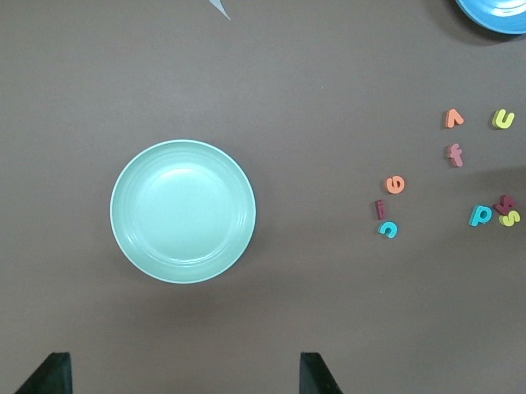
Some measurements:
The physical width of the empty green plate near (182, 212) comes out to 0.198 m.
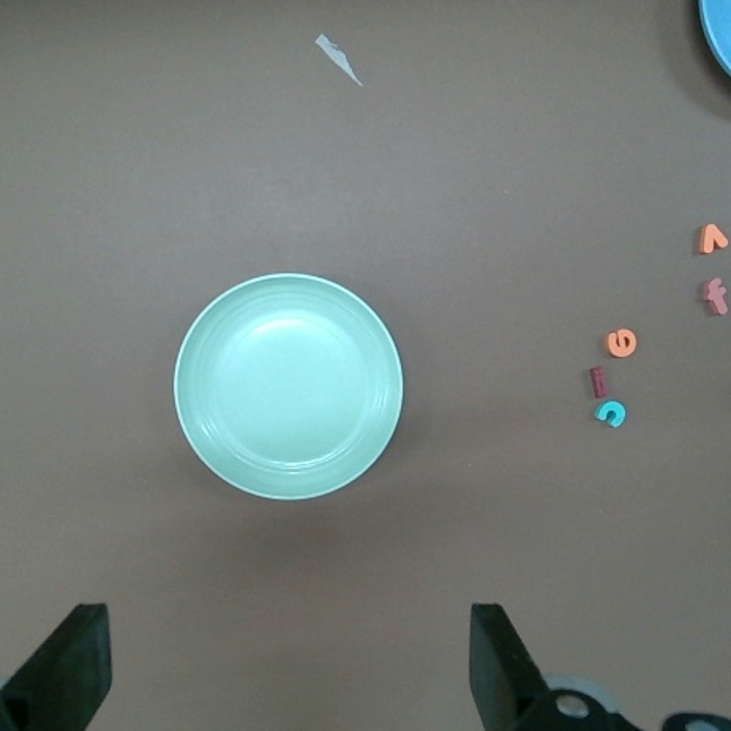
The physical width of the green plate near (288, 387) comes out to 0.199 m.
